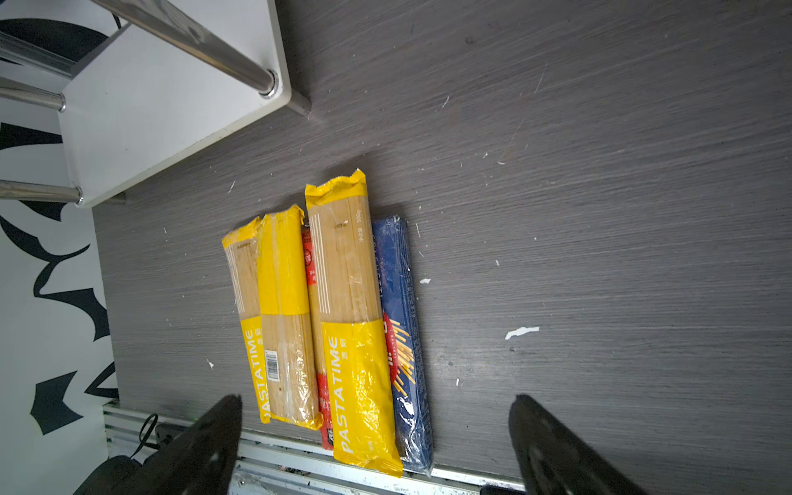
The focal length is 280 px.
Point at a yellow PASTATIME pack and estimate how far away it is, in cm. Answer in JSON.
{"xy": [359, 373], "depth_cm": 30.5}
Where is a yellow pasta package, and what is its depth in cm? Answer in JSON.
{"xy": [350, 310], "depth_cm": 30.8}
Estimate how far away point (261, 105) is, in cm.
33.3
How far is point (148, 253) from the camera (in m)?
0.552
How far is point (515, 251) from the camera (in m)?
0.293
